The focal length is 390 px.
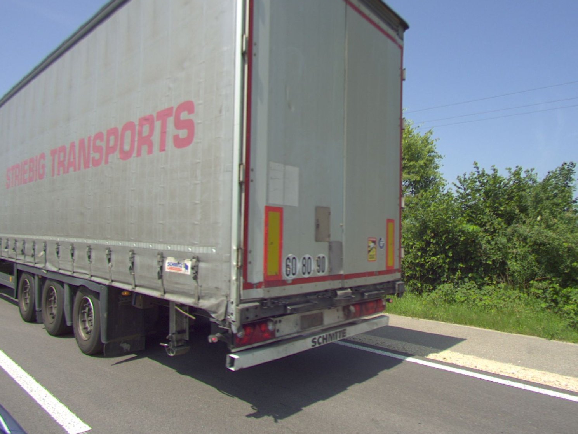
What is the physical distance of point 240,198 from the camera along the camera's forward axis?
8.65ft

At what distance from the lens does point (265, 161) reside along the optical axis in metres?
2.55

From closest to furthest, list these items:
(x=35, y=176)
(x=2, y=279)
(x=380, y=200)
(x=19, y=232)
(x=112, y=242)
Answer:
(x=380, y=200)
(x=112, y=242)
(x=35, y=176)
(x=19, y=232)
(x=2, y=279)

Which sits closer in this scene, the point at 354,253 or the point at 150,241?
the point at 354,253

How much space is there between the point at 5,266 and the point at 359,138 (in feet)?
30.4

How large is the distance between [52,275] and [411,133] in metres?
7.30

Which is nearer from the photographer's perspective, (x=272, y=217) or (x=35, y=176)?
(x=272, y=217)

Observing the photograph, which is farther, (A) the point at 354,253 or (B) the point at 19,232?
(B) the point at 19,232

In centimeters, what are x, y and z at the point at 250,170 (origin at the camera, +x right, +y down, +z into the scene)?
(-25, -30, 261)

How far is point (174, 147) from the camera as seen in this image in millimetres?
3340

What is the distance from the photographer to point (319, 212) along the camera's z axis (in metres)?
2.24

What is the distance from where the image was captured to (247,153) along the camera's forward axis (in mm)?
2663

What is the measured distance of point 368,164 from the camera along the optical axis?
205 centimetres

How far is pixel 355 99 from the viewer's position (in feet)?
7.02

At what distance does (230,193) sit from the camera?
106 inches

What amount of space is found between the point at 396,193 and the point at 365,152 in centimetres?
29

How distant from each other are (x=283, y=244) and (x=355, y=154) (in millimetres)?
674

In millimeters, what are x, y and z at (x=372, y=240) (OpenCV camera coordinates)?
(434, 117, 1985)

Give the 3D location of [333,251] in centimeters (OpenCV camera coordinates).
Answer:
(25, 18, 212)

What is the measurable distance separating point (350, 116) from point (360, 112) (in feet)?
0.22

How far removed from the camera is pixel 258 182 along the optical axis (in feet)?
8.43

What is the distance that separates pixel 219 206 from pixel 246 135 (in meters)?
0.52

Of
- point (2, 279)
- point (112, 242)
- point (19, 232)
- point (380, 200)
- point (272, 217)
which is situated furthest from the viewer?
point (2, 279)
